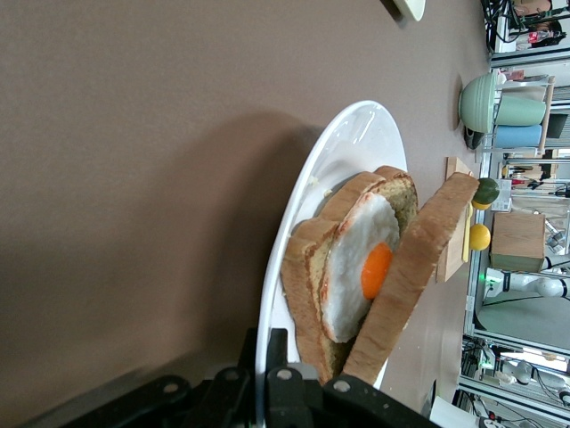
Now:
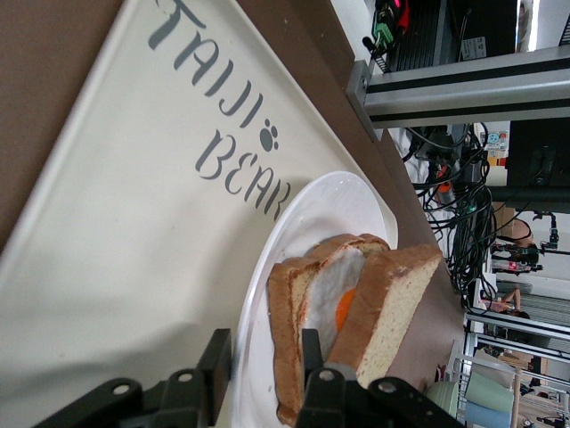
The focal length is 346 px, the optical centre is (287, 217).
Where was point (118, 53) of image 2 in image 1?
out of view
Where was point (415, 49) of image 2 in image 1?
out of view
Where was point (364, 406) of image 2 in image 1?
on the gripper
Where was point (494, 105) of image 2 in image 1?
out of view
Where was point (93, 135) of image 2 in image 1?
out of view
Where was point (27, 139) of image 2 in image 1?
out of view
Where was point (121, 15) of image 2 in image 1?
out of view
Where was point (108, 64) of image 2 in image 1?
out of view
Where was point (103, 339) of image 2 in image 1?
out of view
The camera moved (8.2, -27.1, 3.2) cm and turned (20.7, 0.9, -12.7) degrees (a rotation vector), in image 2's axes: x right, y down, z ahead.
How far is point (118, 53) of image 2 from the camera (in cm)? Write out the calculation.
Match in image 1: out of view, so can't triangulate
Depth by eye ≈ 13.4 cm
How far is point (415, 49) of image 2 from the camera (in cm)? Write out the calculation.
Match in image 1: out of view, so can't triangulate
Depth by eye ≈ 40.1 cm
